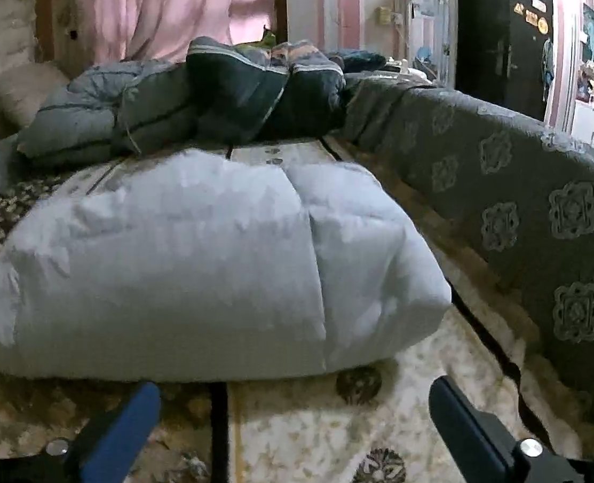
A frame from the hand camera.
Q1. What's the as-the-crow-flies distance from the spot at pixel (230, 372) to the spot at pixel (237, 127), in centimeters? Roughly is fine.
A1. 95cm.

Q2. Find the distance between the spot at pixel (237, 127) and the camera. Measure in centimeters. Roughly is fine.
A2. 106cm.

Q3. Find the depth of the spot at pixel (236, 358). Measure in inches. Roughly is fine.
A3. 11in.

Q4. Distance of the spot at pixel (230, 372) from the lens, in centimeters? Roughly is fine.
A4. 27cm.

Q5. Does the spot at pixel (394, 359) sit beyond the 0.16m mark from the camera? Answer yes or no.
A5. Yes.

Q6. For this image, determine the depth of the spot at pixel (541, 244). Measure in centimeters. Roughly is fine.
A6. 34cm.

